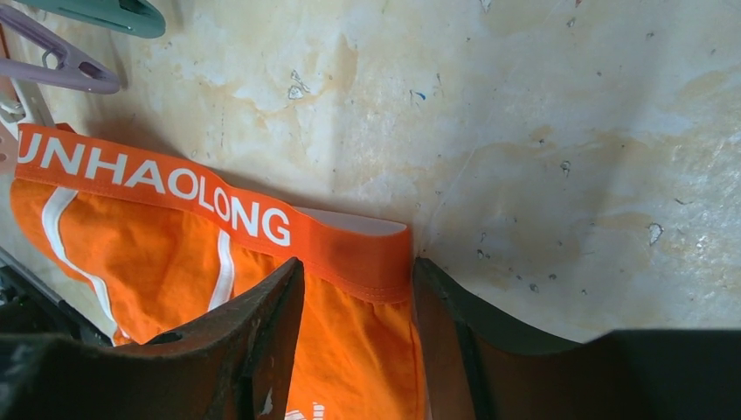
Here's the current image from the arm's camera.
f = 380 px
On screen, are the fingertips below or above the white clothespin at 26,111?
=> Below
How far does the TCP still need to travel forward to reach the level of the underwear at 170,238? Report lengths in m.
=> Approx. 0.048 m
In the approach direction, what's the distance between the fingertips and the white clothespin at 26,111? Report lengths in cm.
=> Approx. 10.7 cm
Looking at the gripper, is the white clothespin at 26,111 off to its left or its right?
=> Left
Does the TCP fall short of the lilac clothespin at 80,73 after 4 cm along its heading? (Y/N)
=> Y
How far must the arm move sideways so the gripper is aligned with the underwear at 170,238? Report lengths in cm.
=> Left: 11.1 cm
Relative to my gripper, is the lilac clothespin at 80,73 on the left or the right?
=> Left
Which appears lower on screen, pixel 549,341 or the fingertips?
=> Pixel 549,341
